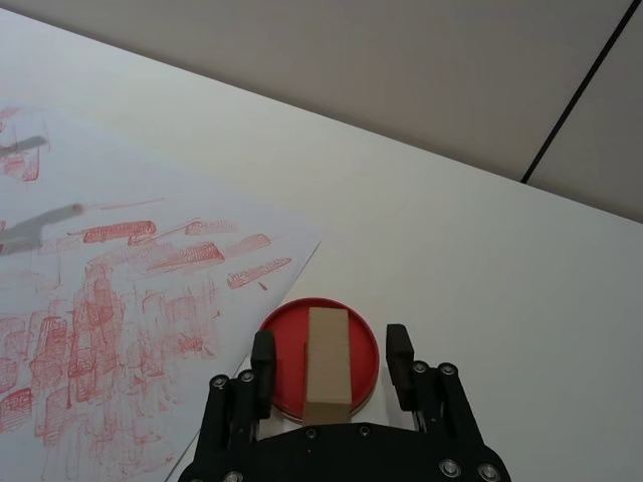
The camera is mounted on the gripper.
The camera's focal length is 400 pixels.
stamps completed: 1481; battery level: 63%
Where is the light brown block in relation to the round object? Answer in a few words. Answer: On top of it
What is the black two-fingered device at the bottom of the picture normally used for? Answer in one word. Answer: Gripping
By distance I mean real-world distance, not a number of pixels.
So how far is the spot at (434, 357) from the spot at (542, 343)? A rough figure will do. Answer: About 7 cm.
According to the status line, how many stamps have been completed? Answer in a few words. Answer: 1481 stamps
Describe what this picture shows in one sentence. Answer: A black robot gripper is positioned around a tan rectangular block on a red disc, on a white surface beside a sheet of paper covered in red marks.
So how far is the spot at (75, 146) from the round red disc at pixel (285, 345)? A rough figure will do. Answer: About 23 cm.
